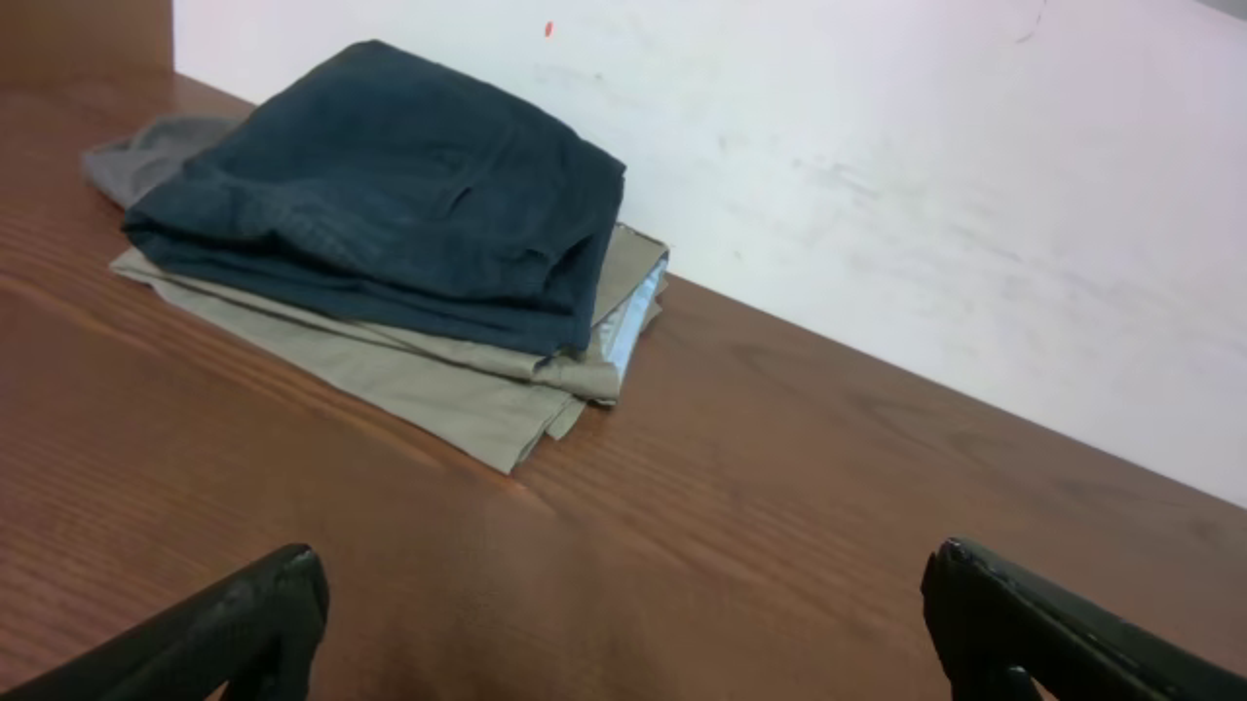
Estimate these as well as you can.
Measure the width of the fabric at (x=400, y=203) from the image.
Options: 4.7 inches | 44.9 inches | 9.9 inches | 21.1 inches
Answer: 9.9 inches
